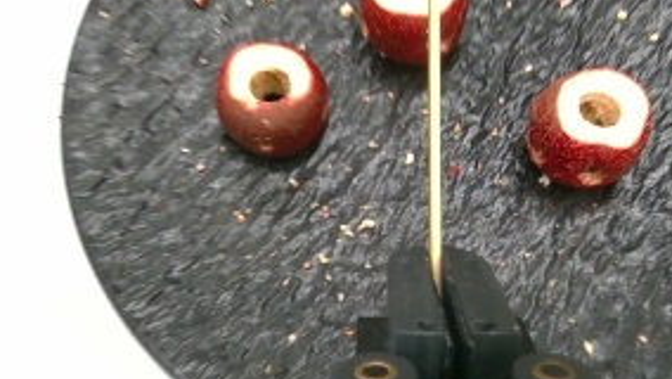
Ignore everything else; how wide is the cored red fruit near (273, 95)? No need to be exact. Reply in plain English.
In reality, the cored red fruit near (273, 95) is 28 mm wide.
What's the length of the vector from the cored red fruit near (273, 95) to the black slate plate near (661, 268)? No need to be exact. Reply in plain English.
The cored red fruit near (273, 95) and the black slate plate near (661, 268) are 113 mm apart.
